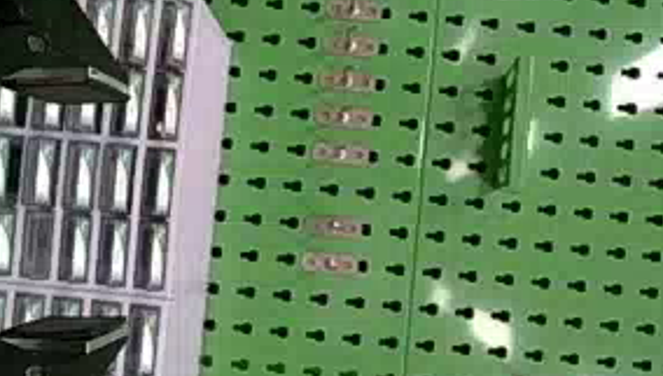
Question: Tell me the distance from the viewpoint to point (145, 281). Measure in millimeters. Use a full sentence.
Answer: From the viewpoint of this photo, point (145, 281) is 610 mm away.

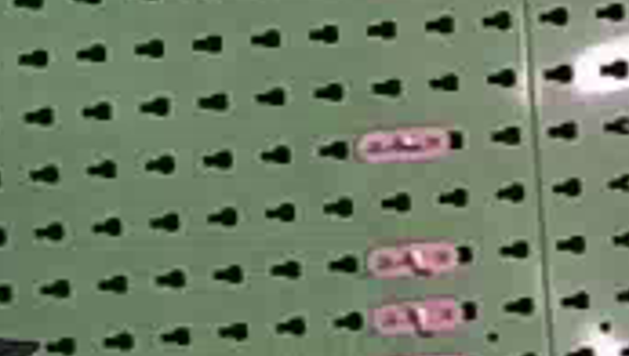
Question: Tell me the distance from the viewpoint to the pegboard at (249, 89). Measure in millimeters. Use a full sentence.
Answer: From the viewpoint of this photo, the pegboard at (249, 89) is 766 mm away.

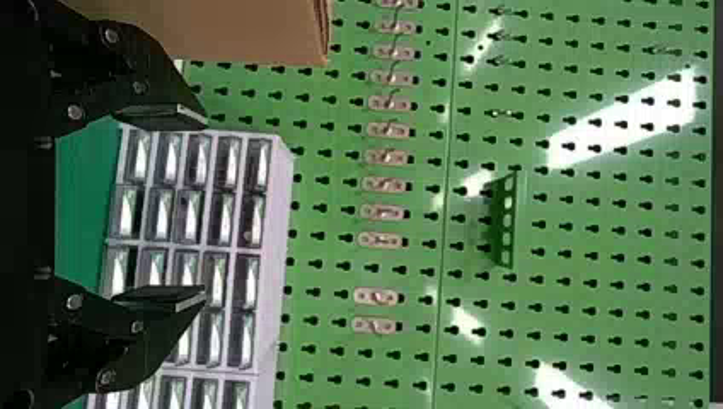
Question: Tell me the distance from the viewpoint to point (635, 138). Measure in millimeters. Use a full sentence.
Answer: From the viewpoint of this photo, point (635, 138) is 752 mm away.

